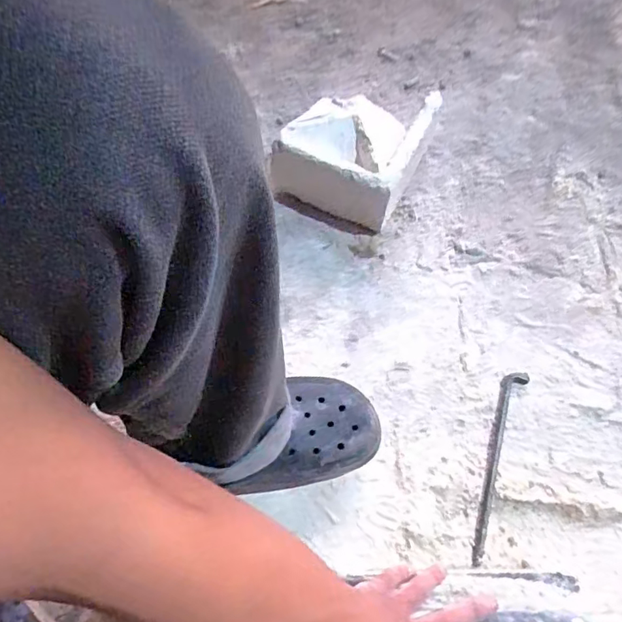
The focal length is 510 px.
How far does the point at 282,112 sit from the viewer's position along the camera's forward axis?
0.841 m

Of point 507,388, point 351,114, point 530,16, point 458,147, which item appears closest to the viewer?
point 507,388

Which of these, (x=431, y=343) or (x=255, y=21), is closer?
(x=431, y=343)

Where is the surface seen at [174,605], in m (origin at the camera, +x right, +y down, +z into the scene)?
(-0.050, 0.107, 0.186)

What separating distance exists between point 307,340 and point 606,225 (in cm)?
49.9

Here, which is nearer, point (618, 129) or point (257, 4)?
point (618, 129)

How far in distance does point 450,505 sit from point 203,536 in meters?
0.473

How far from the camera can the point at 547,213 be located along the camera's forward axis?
79.3cm

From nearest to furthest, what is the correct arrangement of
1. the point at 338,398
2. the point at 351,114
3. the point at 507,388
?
the point at 338,398 < the point at 507,388 < the point at 351,114

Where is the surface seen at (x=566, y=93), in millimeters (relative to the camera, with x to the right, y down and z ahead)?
(443, -376, 889)

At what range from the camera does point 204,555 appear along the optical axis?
193 millimetres

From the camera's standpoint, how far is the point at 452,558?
0.574 m

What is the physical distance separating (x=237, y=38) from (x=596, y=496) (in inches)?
37.25

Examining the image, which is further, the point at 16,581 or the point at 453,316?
the point at 453,316

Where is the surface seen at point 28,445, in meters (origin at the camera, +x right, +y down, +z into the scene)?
(-0.086, 0.041, 0.156)

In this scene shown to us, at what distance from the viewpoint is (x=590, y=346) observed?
27.09 inches

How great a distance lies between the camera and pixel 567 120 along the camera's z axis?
86.8cm

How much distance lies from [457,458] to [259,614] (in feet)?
1.494

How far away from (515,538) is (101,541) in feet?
1.807

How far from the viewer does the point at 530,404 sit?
25.49 inches

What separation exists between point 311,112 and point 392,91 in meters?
0.211

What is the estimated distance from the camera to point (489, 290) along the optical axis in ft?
2.340

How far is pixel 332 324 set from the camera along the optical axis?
26.51 inches
